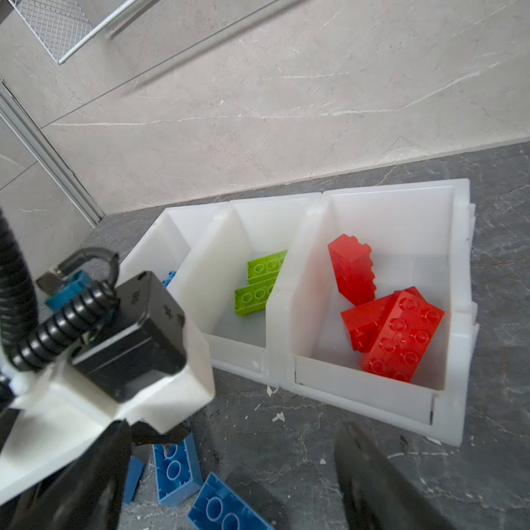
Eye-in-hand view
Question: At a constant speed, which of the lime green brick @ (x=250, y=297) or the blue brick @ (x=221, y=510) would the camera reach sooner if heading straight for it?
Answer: The blue brick.

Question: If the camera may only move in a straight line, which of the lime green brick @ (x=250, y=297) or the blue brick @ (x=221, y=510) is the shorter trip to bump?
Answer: The blue brick.

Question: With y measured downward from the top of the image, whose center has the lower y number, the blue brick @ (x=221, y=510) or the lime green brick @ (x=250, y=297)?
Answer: The lime green brick.

